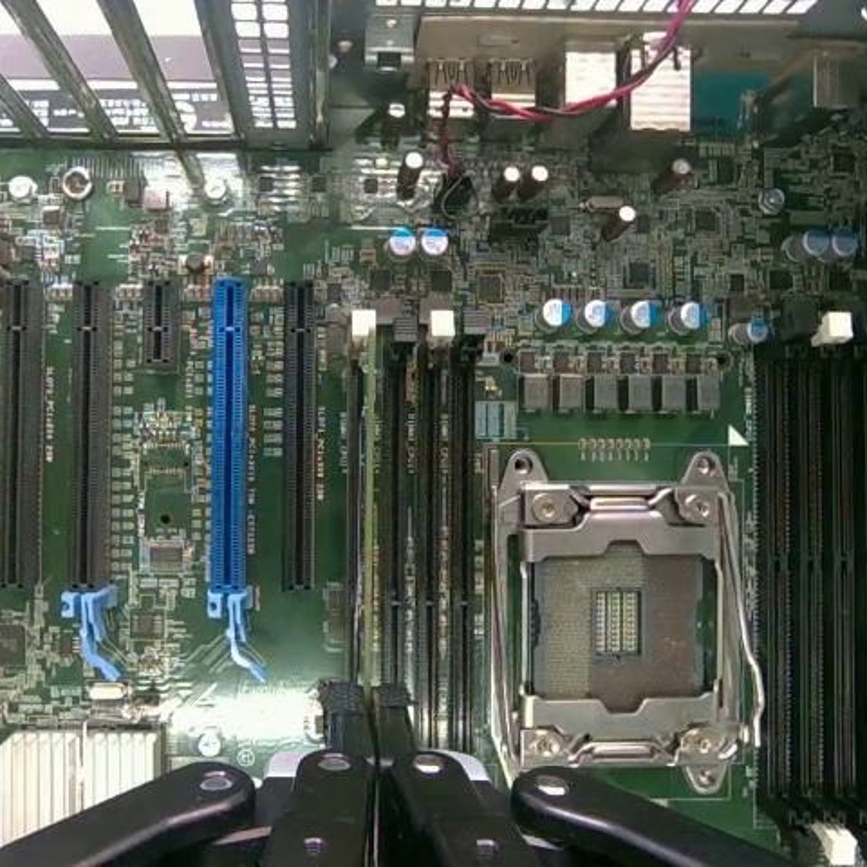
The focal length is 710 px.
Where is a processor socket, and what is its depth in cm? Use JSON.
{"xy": [618, 631], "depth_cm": 21.4}
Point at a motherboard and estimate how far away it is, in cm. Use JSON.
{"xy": [362, 414], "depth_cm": 21.5}
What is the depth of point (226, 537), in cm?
20.9
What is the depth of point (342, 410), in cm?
21.7
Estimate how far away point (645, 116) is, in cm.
19.1
